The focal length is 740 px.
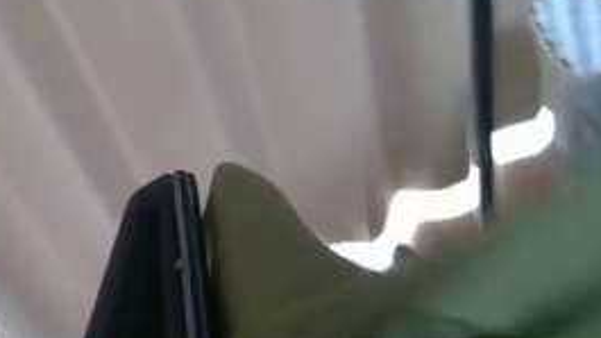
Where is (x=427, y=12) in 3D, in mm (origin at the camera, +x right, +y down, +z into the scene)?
(166, -213, 1102)

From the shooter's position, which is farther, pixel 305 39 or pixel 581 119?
pixel 305 39

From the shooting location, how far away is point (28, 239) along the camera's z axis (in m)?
0.889

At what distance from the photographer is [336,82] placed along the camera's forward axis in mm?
1060

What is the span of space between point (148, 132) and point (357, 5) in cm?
31.7

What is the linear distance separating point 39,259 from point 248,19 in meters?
0.398

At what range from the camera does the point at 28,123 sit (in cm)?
79.3

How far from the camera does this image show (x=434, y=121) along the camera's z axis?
124.1 centimetres

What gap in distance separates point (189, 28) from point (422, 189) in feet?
1.969

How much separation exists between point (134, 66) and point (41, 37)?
12.1 centimetres

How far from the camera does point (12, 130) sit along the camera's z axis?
788 millimetres

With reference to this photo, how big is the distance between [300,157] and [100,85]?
1.170ft

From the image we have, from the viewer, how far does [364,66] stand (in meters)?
1.078

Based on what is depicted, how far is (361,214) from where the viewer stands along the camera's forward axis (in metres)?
1.259

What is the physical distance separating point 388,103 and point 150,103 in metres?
0.401

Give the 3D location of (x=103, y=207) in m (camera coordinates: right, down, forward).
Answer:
(-0.247, 0.047, 0.911)

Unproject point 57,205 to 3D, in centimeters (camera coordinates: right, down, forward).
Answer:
(-29.5, 4.3, 87.8)

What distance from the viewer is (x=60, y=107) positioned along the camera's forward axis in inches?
31.92

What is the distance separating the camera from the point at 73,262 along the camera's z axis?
94.7 cm
